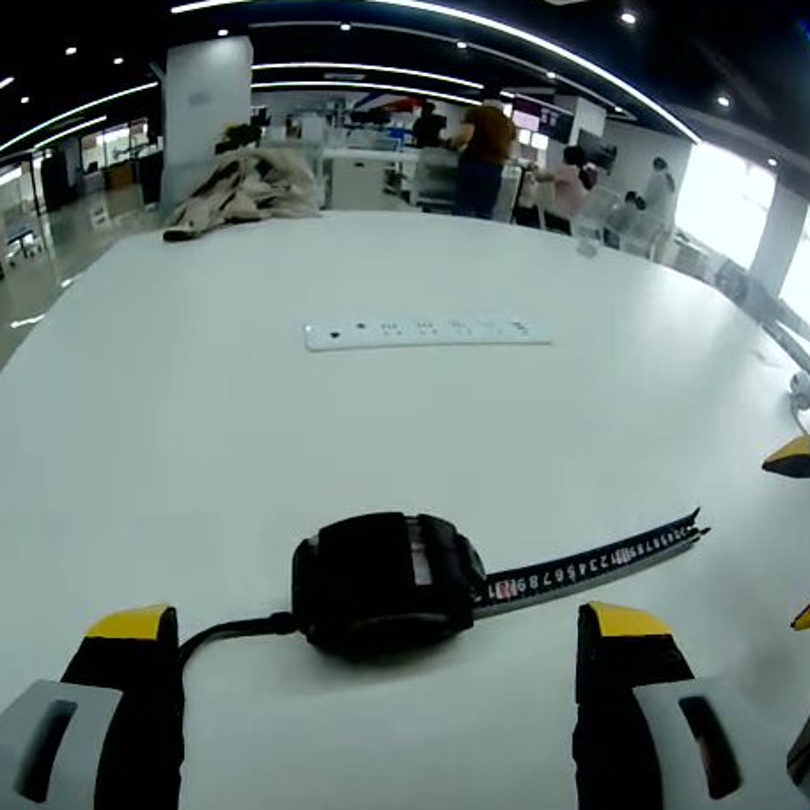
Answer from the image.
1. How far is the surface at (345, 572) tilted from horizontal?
30 degrees.
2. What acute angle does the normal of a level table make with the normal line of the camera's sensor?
49 degrees.
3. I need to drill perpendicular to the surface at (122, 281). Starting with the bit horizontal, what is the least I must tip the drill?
90 degrees.
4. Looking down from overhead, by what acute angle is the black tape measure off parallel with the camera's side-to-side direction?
10 degrees.
